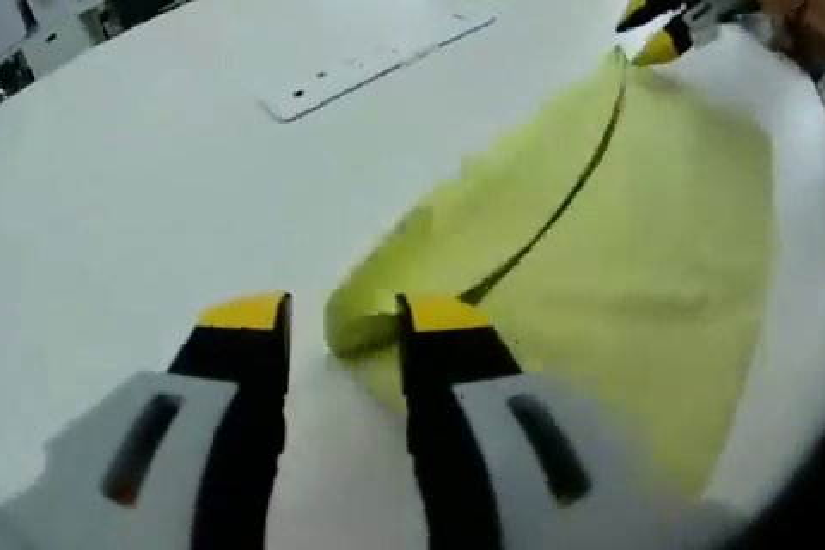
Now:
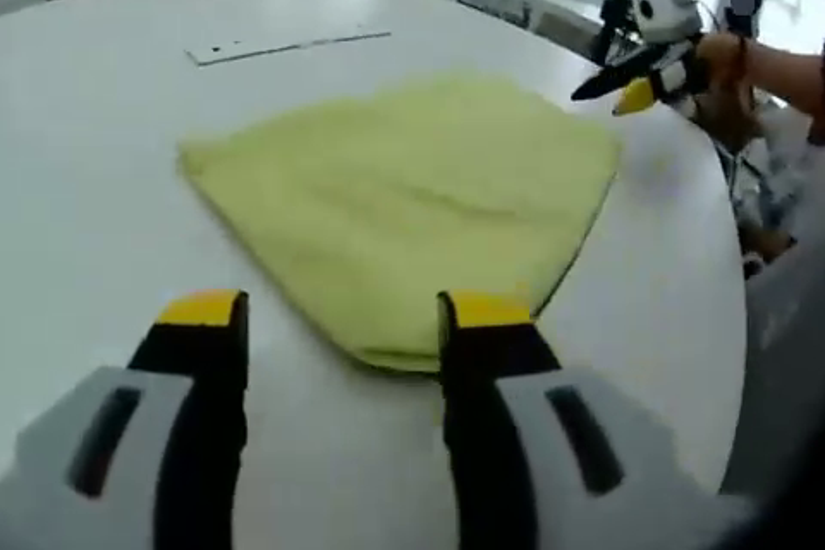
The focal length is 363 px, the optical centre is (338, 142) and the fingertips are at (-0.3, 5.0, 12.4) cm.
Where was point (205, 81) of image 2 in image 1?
[290, 133]
